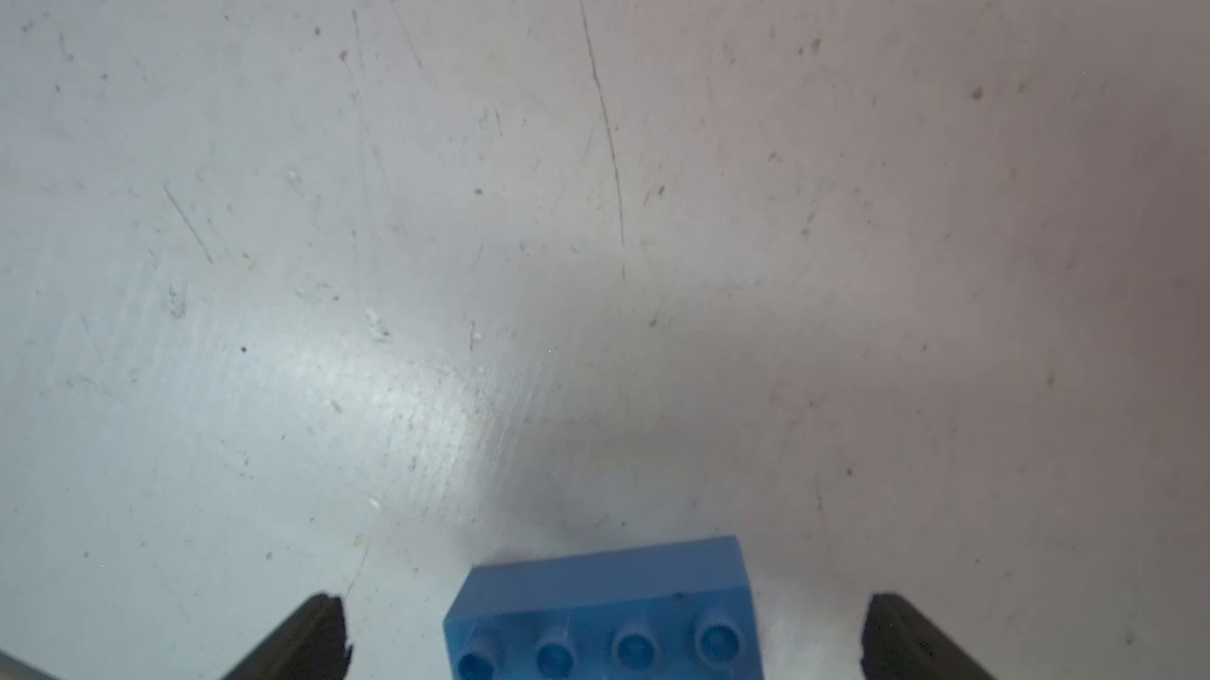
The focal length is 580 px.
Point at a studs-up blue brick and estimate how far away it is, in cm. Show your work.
Location: (605, 655)
Opposite edges: (453, 677), (757, 641)
Apparent size = √((757 − 453)² + (677 − 641)²) = 306 px
True size ≈ 6.0 cm
Distance from the camera = focal length × true size ÷ apparent size = 580 × 6.0 ÷ 306 = 11.4 cm
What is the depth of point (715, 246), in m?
0.130
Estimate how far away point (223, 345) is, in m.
0.140
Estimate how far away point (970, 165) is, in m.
0.125
